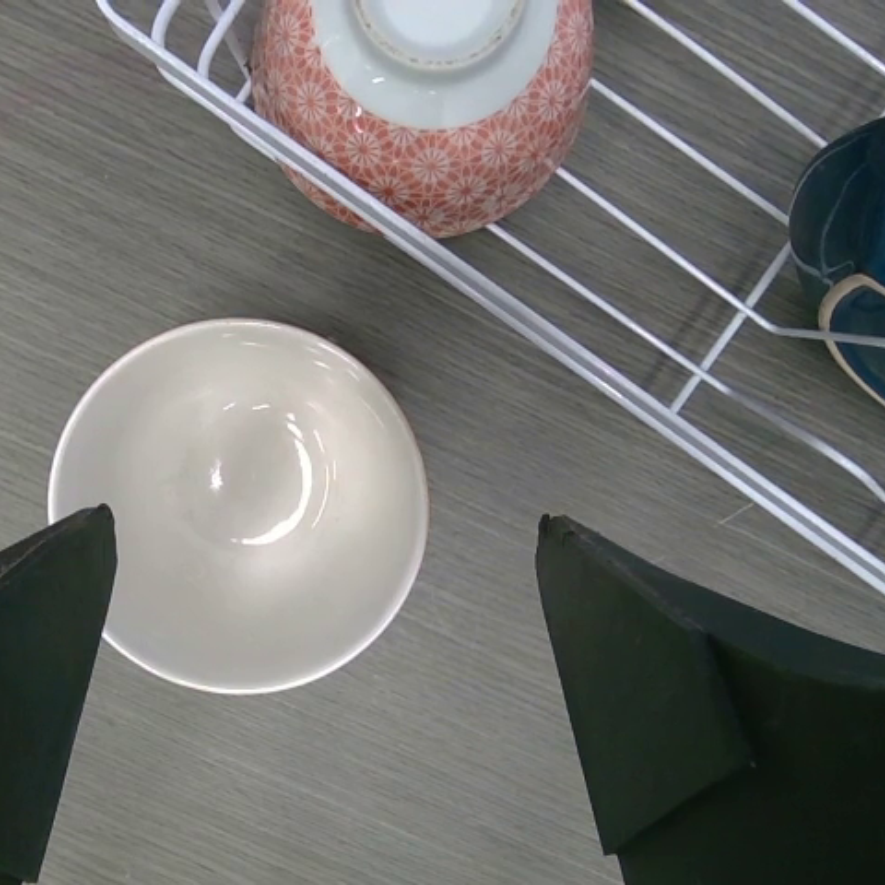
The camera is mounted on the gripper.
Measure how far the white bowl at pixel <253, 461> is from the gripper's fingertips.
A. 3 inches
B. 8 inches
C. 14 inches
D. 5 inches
D.
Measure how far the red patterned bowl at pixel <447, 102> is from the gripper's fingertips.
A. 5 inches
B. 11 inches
A.
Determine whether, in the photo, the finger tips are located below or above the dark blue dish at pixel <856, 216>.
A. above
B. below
B.
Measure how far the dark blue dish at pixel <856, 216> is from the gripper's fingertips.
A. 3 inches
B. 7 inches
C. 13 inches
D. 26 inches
B.
